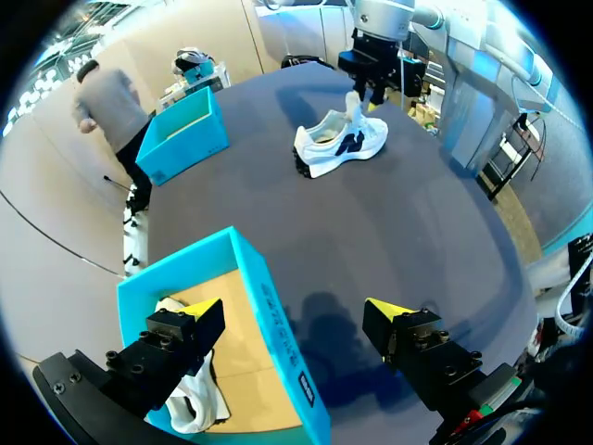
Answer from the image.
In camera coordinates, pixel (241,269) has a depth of 0.242 m.
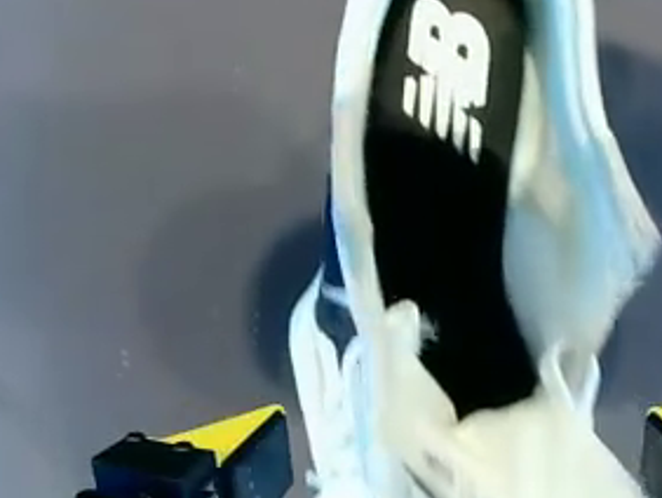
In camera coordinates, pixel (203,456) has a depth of 0.081 m.
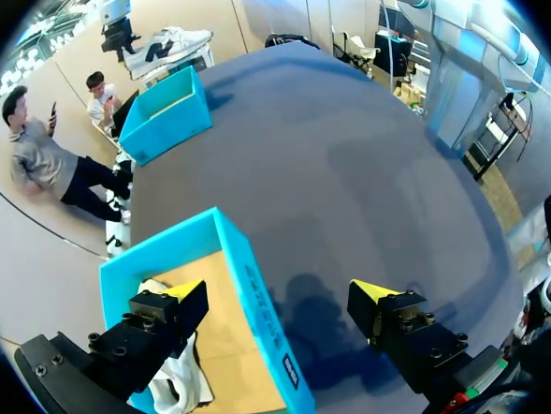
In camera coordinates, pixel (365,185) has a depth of 0.405 m.
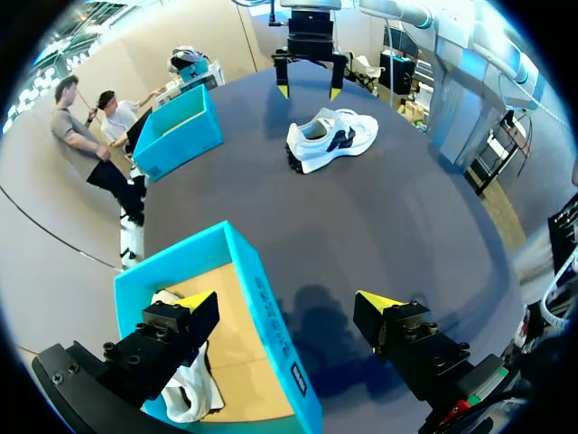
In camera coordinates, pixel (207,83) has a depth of 1.545 m.
